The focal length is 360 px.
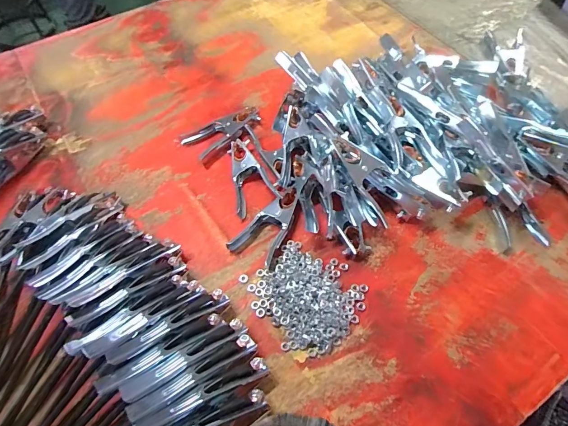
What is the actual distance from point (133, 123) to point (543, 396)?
84.0cm

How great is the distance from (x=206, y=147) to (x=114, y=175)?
17.9 centimetres

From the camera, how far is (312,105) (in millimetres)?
667

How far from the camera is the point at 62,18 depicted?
7.121 ft

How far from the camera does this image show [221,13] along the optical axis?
0.993 metres

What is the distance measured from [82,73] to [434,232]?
83.9 centimetres

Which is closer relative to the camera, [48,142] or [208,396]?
[208,396]

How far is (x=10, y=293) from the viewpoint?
51.7cm

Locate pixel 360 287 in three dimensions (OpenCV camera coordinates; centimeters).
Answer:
(11.9, 11.5, 55.4)

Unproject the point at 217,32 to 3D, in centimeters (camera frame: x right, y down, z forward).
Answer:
(-17.3, -47.1, 93.7)

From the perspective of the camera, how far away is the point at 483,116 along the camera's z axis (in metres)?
0.600

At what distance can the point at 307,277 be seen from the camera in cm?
54.7

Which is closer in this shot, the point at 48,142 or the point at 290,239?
the point at 290,239

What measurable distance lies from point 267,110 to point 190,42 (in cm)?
32.3

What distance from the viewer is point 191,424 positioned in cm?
41.3

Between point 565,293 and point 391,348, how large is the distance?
290 mm

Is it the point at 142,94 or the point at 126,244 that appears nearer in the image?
the point at 126,244

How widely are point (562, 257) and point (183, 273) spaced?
60.8 centimetres

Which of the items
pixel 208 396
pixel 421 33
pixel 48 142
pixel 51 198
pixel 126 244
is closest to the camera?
pixel 208 396

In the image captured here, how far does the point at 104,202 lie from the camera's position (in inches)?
23.71

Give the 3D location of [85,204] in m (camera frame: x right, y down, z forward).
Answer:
(-0.326, -0.013, 0.595)

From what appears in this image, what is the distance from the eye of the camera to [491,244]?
1.950ft

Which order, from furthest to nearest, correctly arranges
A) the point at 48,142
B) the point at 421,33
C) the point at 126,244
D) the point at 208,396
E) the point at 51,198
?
the point at 421,33, the point at 48,142, the point at 51,198, the point at 126,244, the point at 208,396
